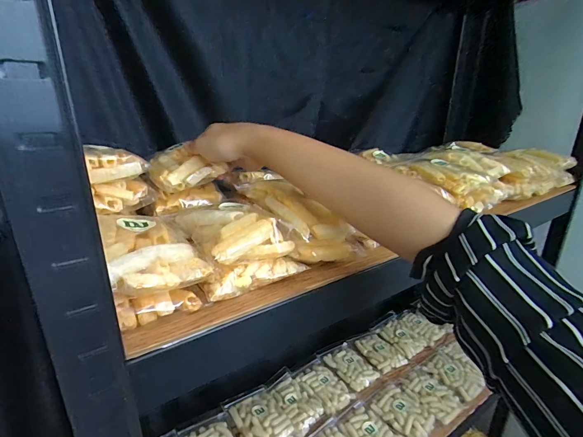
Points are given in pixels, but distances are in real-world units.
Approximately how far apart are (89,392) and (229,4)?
49.9cm

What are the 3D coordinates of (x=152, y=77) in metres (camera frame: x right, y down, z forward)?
(-0.201, -0.205, 0.473)

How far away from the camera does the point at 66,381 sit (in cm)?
18.9

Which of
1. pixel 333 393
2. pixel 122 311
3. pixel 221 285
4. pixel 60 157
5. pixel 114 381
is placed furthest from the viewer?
pixel 333 393

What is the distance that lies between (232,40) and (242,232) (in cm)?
36.8

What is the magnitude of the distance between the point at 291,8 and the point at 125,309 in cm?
51.2

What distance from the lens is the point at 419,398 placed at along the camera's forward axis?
0.704 metres

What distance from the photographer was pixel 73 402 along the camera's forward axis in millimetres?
194

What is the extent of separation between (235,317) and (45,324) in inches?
4.62

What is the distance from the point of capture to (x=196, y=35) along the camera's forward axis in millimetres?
469

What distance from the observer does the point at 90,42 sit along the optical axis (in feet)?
1.344

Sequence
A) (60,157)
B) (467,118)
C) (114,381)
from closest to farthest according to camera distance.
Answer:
(60,157) → (114,381) → (467,118)

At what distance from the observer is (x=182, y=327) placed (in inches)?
9.21

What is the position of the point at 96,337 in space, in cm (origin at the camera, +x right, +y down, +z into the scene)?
(-11.4, 7.0, 19.1)

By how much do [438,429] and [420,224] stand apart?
2.012 ft

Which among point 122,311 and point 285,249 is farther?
point 285,249

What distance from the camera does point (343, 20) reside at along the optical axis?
0.575m

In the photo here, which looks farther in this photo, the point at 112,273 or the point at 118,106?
the point at 118,106

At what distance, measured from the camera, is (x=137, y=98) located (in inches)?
18.60

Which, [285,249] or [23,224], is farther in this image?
[285,249]

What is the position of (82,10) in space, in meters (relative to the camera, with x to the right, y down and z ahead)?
(-0.253, -0.252, 0.394)

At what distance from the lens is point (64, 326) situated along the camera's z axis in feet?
0.589

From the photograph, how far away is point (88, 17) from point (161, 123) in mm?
152
